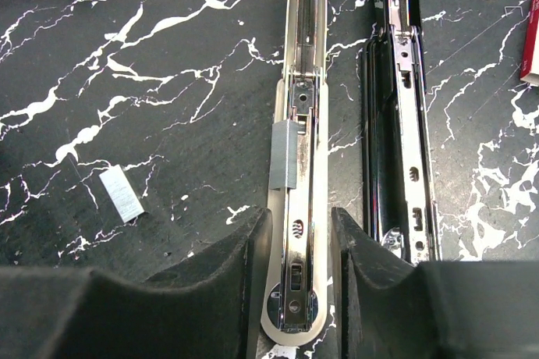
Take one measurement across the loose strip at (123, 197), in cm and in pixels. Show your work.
Real span ≈ 3.3 cm
Edge pixels: (108, 169), (135, 218)
Apparent span = √((135 − 108)² + (218 − 169)²) = 56 px
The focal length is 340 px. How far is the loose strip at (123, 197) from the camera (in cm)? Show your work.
Depth = focal length × real span ÷ apparent span = 340 × 3.3 ÷ 56 = 20.0 cm
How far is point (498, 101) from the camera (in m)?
0.22
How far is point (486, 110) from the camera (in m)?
0.22
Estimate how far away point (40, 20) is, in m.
0.21
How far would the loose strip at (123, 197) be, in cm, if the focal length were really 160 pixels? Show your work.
Depth = focal length × real span ÷ apparent span = 160 × 3.3 ÷ 56 = 9.4 cm
